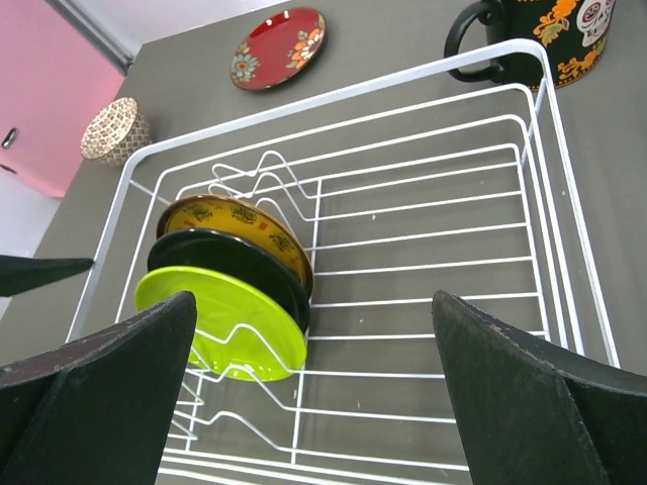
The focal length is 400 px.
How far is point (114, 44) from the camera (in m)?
0.80
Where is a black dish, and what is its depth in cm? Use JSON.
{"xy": [212, 250], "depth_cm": 30.9}
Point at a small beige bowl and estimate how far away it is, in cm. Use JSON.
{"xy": [117, 131], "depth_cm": 57.7}
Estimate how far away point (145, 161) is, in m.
0.62
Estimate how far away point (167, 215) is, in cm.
34.2
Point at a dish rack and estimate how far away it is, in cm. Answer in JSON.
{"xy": [400, 217], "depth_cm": 38.7}
